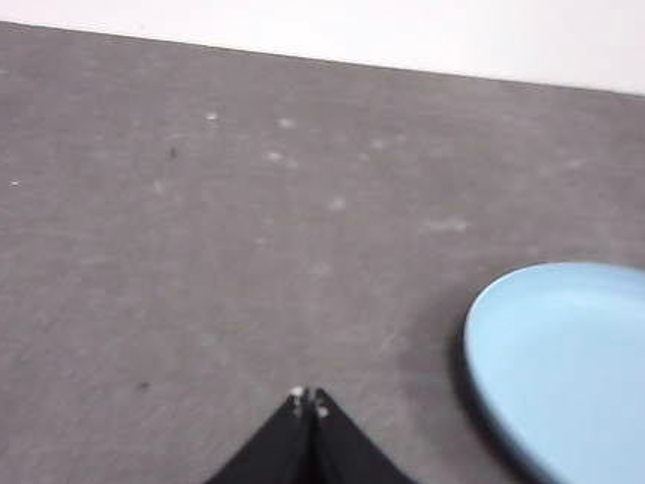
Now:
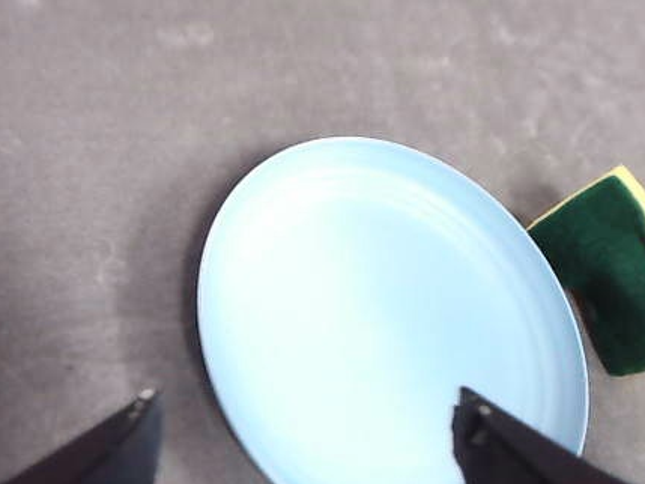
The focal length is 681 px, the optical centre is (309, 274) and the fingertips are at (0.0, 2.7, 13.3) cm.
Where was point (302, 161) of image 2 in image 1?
[551, 277]
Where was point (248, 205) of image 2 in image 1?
[504, 302]
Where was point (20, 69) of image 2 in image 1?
[330, 237]
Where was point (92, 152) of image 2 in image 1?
[378, 280]
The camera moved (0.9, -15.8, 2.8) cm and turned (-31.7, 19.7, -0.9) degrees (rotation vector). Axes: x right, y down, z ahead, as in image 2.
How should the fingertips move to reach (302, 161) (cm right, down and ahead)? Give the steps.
Match in image 1: (551, 277)
Lens distortion: small
Without the rotation = (551, 277) rotated by (31.7, -19.7, 0.9) degrees = (323, -130)
Shift in y = -130 - 161 = -291 px
Pixels from centre = -130 - 274 = -404 px
Depth = (focal length × move down - pixels from centre × move ahead) / shift = (681 × (-15.8) - (-404) × 2.8) / (-291) = (-10759.8 - (-1131.2)) / (-291) = -9628.6 / (-291) = 33.1 cm
Right of the camera = (x - centre x) × depth / focal length = (302 - 309) × 33.1 / 681 = -0.3 cm
Down from the camera = (y - centre y) × depth / focal length = (161 - 274) × 33.1 / 681 = -5.5 cm
From the fingertips = (right, down, depth) - fingertips = (-0.3, -5.5, 33.1) - (0.0, 2.7, 13.3) = (-0.3, -8.2, 19.8) cm
Would closing now pinch that exact spot? no
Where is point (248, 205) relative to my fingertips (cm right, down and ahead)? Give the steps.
Match in image 1: (504, 302)
Lens distortion: small
Without the rotation = (504, 302) rotated by (31.7, -19.7, 0.9) degrees = (271, -104)
Shift in y = -104 - 205 = -309 px
Pixels from centre = -104 - 274 = -378 px
Depth = (focal length × move down - pixels from centre × move ahead) / shift = (681 × (-15.8) - (-378) × 2.8) / (-309) = (-10759.8 - (-1058.4)) / (-309) = -9701.4 / (-309) = 31.4 cm
Right of the camera = (x - centre x) × depth / focal length = (248 - 309) × 31.4 / 681 = -2.8 cm
Down from the camera = (y - centre y) × depth / focal length = (205 - 274) × 31.4 / 681 = -3.2 cm
From the fingertips = (right, down, depth) - fingertips = (-2.8, -3.2, 31.4) - (0.0, 2.7, 13.3) = (-2.8, -5.9, 18.1) cm
Would closing now pinch that exact spot? no
